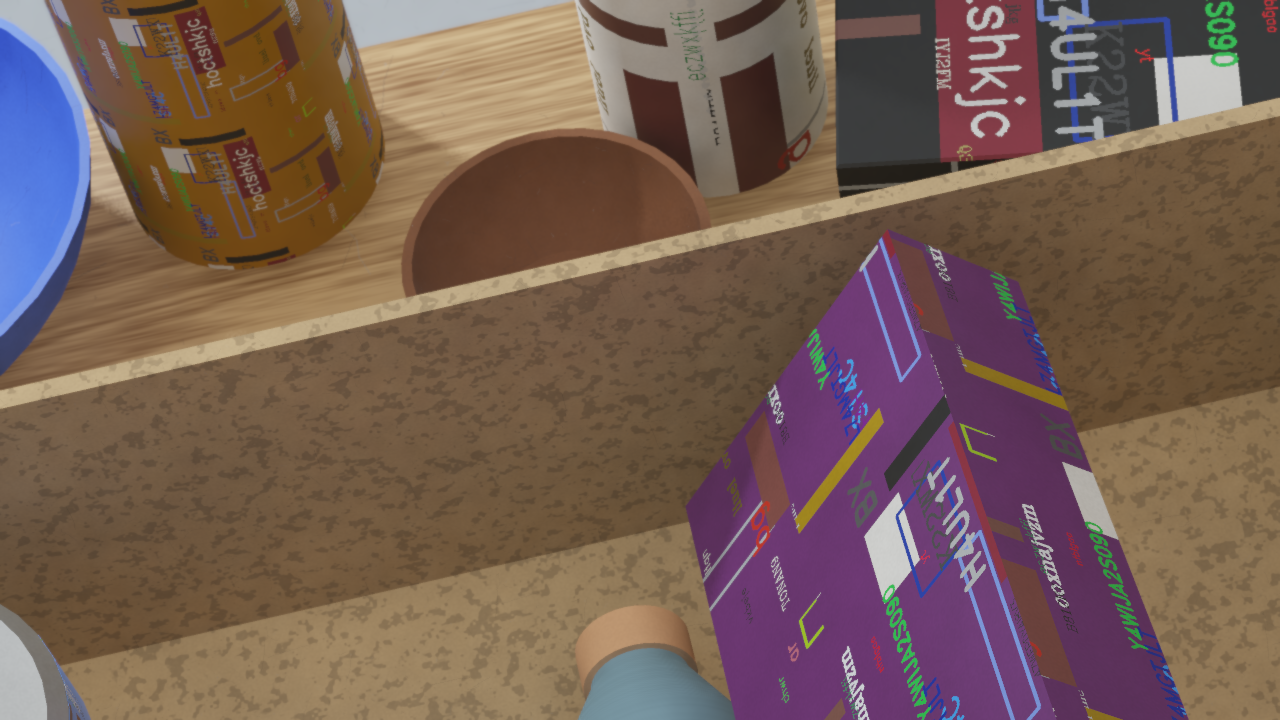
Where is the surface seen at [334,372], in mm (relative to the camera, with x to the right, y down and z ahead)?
(-75, 3, 783)

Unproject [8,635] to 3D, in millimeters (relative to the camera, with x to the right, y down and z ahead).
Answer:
(-148, 65, 745)

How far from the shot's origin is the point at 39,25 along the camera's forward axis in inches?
76.90

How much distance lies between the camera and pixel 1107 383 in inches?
33.40

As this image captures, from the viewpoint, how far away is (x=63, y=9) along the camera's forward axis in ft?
2.804

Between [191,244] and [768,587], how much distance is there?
263mm

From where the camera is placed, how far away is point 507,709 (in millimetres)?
838

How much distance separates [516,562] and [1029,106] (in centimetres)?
18.7

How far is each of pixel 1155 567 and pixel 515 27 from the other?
10.87 inches

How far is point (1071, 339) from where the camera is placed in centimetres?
82.9

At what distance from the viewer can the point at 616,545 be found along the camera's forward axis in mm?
864

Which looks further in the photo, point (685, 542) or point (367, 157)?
point (367, 157)

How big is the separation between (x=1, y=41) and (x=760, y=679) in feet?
1.140

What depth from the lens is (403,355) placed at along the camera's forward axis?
2.568 ft

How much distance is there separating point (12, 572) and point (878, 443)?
0.247 m

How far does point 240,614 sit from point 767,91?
207mm

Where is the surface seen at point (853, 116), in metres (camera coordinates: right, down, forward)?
(0.055, -0.063, 0.819)

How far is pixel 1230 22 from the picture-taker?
821mm

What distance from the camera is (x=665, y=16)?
0.862 metres
